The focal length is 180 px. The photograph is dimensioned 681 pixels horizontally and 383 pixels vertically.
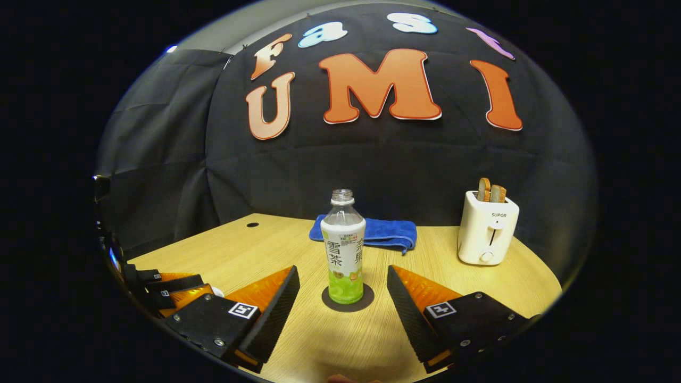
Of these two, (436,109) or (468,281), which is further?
(436,109)

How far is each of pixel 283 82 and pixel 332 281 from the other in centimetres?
70.4

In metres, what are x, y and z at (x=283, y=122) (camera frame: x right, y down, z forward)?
(-0.203, -0.291, 0.522)

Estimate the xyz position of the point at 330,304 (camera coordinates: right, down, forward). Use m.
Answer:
(-0.017, 0.189, 0.213)

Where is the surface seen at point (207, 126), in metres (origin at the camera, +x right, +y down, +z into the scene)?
(-0.780, -0.458, 0.684)

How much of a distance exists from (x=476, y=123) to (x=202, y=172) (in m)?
1.125

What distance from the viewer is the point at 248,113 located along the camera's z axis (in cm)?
57.6

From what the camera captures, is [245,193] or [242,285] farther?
[245,193]

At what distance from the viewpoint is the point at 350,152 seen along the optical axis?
1.547 ft

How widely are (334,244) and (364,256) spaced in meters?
0.210

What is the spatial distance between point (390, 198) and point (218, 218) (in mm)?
815

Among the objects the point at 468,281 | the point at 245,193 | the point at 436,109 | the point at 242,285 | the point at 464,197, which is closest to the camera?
the point at 468,281

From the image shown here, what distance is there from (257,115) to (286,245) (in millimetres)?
573

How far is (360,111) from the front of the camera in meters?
0.416

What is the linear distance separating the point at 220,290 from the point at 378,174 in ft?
1.629

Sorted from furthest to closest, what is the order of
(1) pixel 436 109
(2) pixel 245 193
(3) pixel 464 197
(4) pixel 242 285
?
(2) pixel 245 193, (3) pixel 464 197, (1) pixel 436 109, (4) pixel 242 285

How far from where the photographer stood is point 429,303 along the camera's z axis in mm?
75

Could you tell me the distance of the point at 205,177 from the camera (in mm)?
670

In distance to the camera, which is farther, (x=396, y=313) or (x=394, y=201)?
(x=394, y=201)

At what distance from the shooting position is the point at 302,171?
55.9 cm

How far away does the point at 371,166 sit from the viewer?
0.464 meters

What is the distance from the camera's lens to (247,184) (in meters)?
0.664

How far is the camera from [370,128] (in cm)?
42.6
